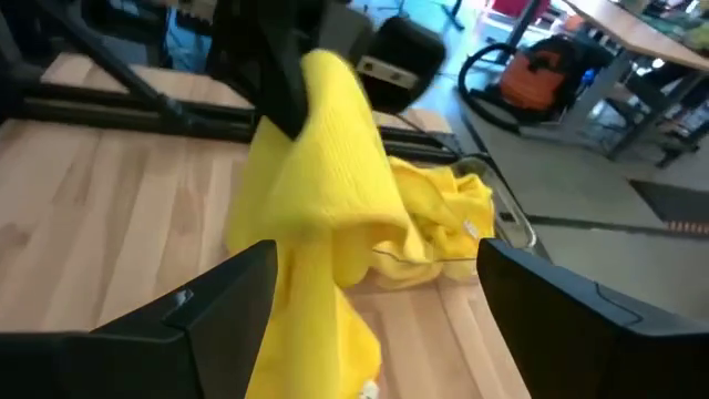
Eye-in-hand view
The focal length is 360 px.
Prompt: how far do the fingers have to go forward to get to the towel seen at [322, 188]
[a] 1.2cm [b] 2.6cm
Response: b

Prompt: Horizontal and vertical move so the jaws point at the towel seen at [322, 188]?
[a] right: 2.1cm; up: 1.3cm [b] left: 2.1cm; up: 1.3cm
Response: b

